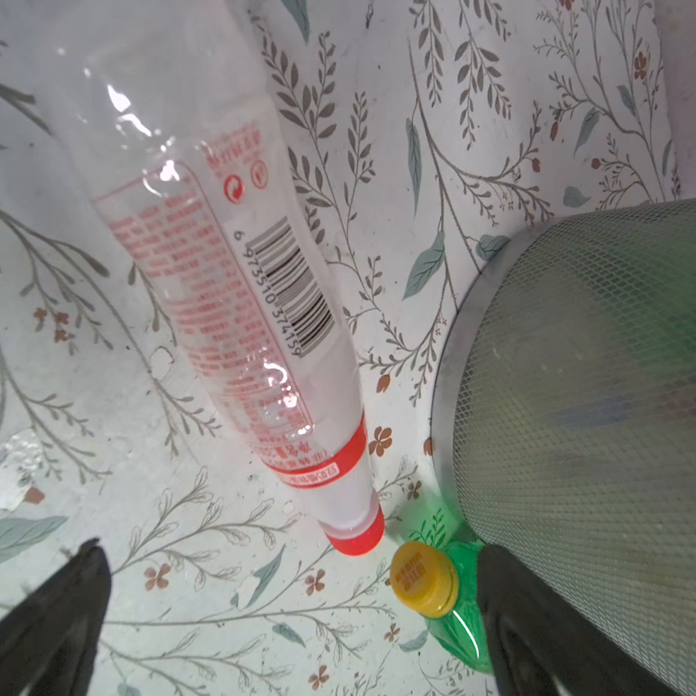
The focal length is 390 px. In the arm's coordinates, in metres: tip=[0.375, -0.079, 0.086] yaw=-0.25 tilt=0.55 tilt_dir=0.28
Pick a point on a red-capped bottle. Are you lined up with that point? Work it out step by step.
Red-capped bottle: at (243, 290)
Spot straight below the gripper: (214, 436)
Error right in the picture ~ -0.005 m (as if seen from straight overhead; perspective puts the point's pixel right of the landing spot)
Error up in the picture ~ 0.062 m
Picture right, in the arm's axes = (cos(yaw), sin(yaw)) = (cos(-0.25), sin(-0.25)) = (0.969, -0.247)
Picture up, in the arm's axes = (-sin(yaw), cos(yaw)) = (0.247, 0.969)
Move = error right * picture right + error up * picture up = -0.005 * (0.969, -0.247) + 0.062 * (0.247, 0.969) = (0.010, 0.061) m
New position = tip + move = (0.375, -0.079) + (0.010, 0.061) = (0.385, -0.018) m
Distance to move = sqrt(0.010**2 + 0.061**2) = 0.062 m
Lined up (within 0.02 m)? 0.062 >= 0.02, so no
